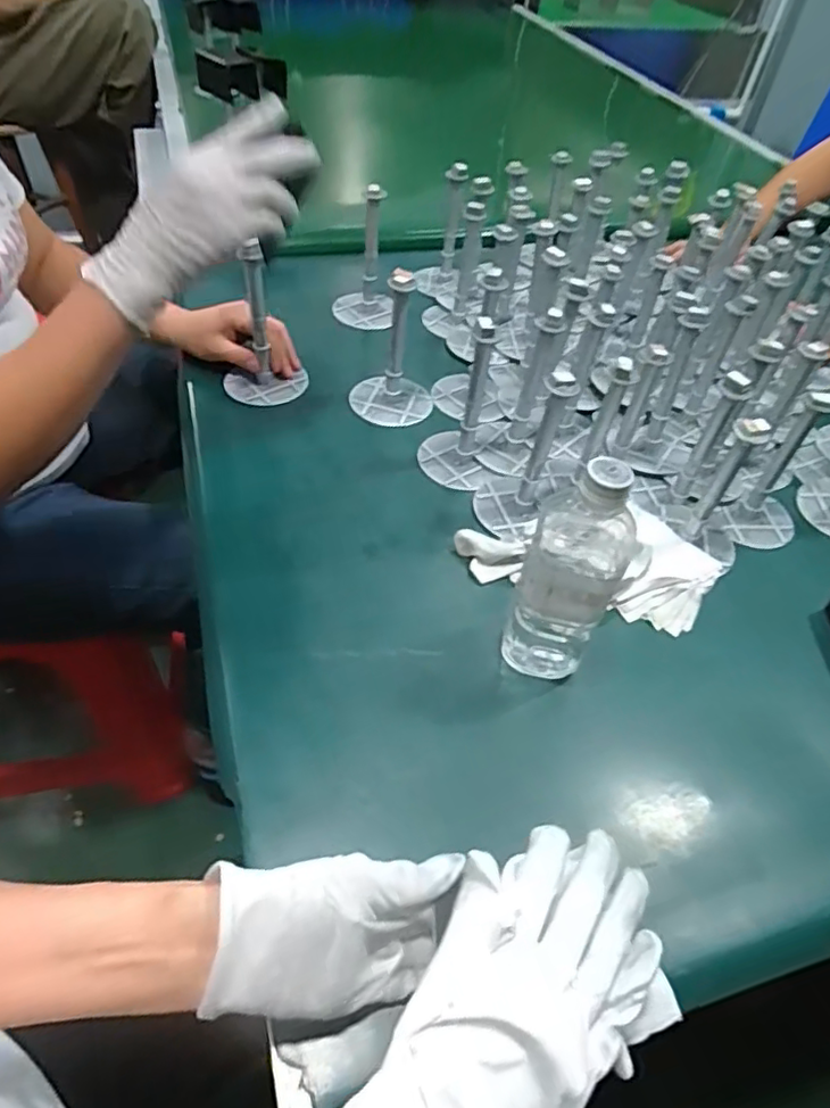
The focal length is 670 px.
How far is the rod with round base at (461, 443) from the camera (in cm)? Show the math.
Edges: (494, 325), (425, 475)
Real span ~ 16.1 cm
Span in the image = sqrt((494 - 425)**2 + (475 - 325)**2) = 165 px
Distance = focal length * real span / span in the image = 670 * 16.1 / 165 = 65.4 cm
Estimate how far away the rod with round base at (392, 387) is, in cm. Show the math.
Edges: (414, 275), (364, 421)
Real span ~ 16.5 cm
Span in the image = sqrt((414 - 364)**2 + (421 - 275)**2) = 154 px
Distance = focal length * real span / span in the image = 670 * 16.5 / 154 = 71.8 cm
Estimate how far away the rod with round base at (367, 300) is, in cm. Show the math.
Edges: (369, 184), (369, 332)
Real span ~ 18.7 cm
Span in the image = 332 - 184 = 148 px
Distance = focal length * real span / span in the image = 670 * 18.7 / 148 = 84.7 cm
